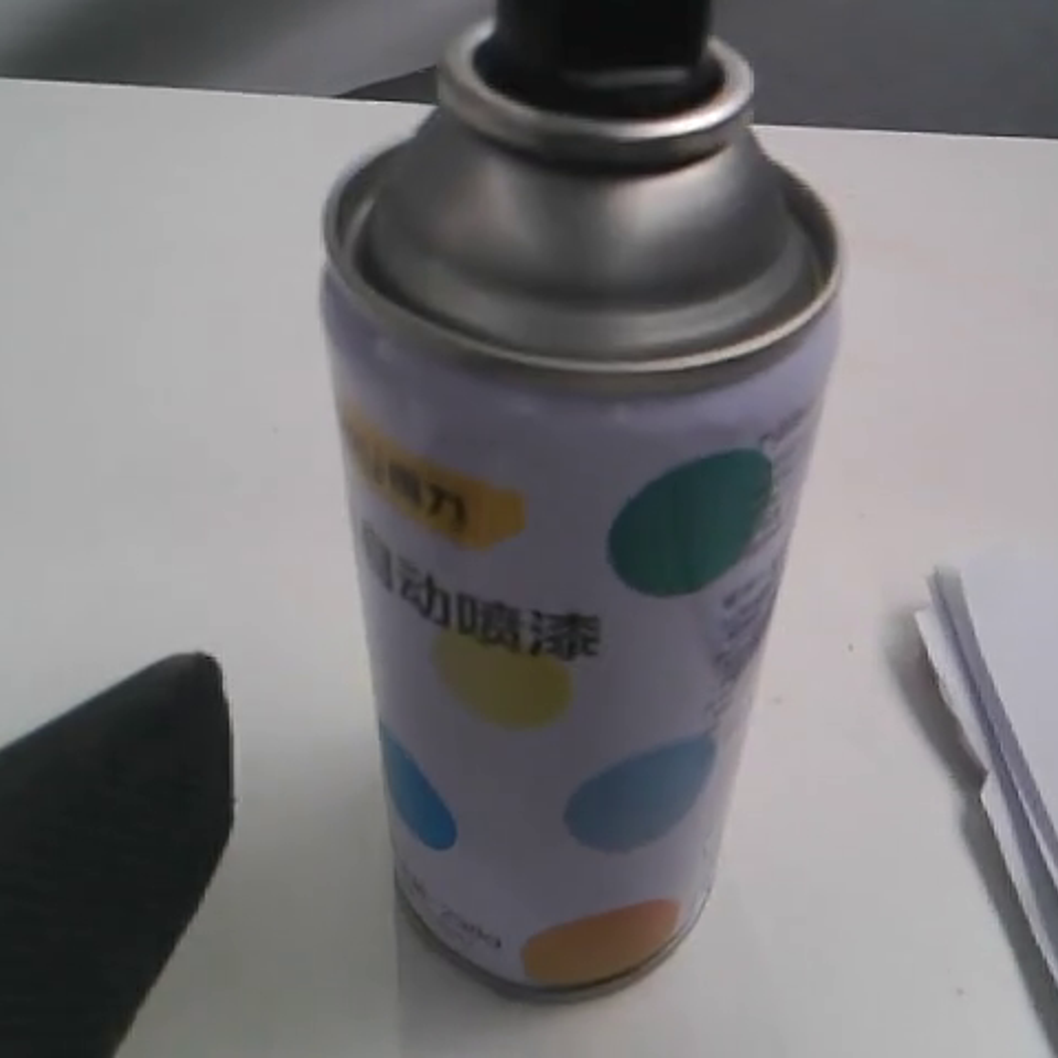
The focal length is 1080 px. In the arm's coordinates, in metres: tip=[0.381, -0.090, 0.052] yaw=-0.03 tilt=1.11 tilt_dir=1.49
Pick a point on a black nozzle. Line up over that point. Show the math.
Black nozzle: pixel (569, 56)
Going straight down, the gripper lands at: (612, 1022)
Gap right in the picture ≈ -0.017 m
Gap up in the picture ≈ 0.042 m
Picture right, in the arm's axes = (cos(yaw), sin(yaw)) = (cos(-0.03), sin(-0.03)) = (1.000, -0.030)
Picture up, in the arm's axes = (-sin(yaw), cos(yaw)) = (0.030, 1.000)
Move = gap right · picture right + gap up · picture up = -0.017 · (1.000, -0.030) + 0.042 · (0.030, 1.000) = (-0.016, 0.043) m
New position = tip + move = (0.381, -0.090) + (-0.016, 0.043) = (0.365, -0.047) m
Distance to move = √((-0.016)² + 0.043²) = 0.046 m
Already lined up (within 0.02 m)? 0.046 ≥ 0.02, so no
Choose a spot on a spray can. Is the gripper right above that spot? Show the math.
Spray can: pixel (580, 292)
Going straight down, the gripper lands at: (612, 1022)
Gap right in the picture ≈ -0.015 m
Gap up in the picture ≈ 0.027 m
Picture right, in the arm's axes = (cos(yaw), sin(yaw)) = (cos(-0.03), sin(-0.03)) = (1.000, -0.030)
Picture up, in the arm's axes = (-sin(yaw), cos(yaw)) = (0.030, 1.000)
Move = gap right · picture right + gap up · picture up = -0.015 · (1.000, -0.030) + 0.027 · (0.030, 1.000) = (-0.014, 0.027) m
New position = tip + move = (0.381, -0.090) + (-0.014, 0.027) = (0.367, -0.063) m
Distance to move = √((-0.014)² + 0.027²) = 0.030 m
Lined up (within 0.02 m)? 0.030 ≥ 0.02, so no
